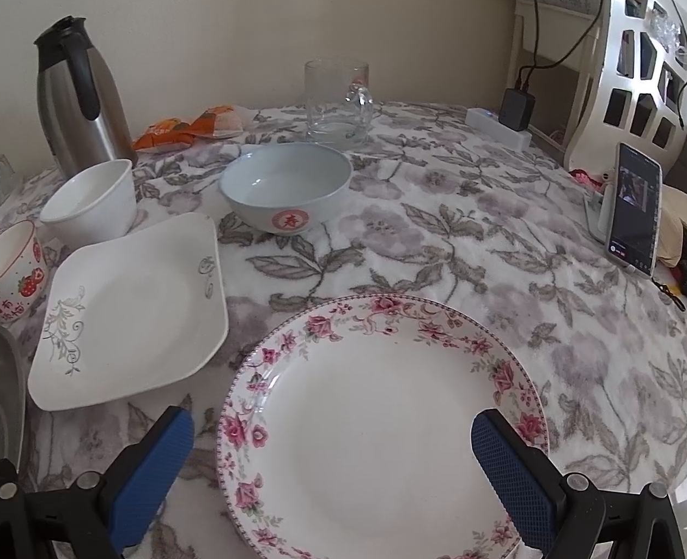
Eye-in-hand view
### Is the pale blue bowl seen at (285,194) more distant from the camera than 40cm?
nope

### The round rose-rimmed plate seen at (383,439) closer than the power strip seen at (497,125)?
yep

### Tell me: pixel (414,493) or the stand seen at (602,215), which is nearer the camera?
pixel (414,493)

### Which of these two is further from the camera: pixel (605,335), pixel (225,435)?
pixel (605,335)

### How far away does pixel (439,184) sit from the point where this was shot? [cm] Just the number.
35.3

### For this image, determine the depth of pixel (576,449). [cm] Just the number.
16.2

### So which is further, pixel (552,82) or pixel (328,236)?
pixel (552,82)

